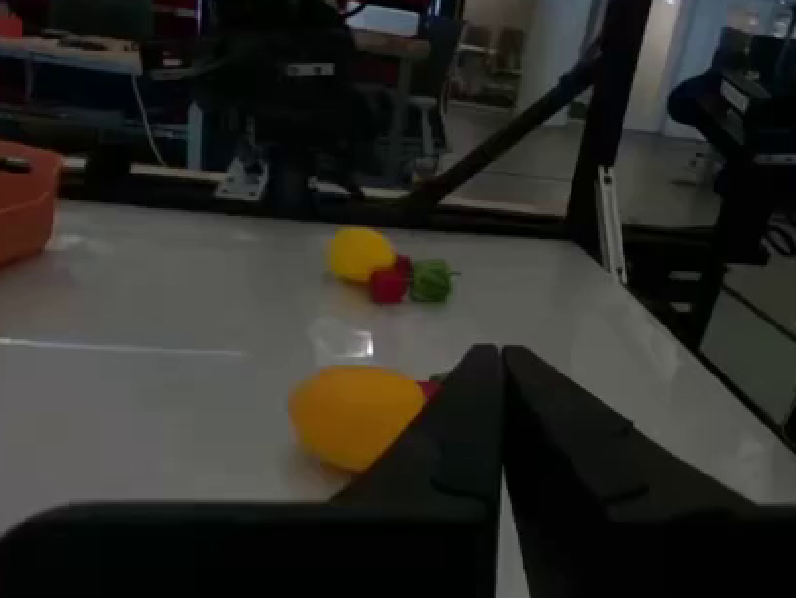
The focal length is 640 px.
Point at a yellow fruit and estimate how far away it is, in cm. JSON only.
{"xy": [355, 402], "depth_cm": 34.4}
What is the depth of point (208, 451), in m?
0.359
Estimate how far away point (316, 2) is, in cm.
57.0
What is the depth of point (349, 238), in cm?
59.0
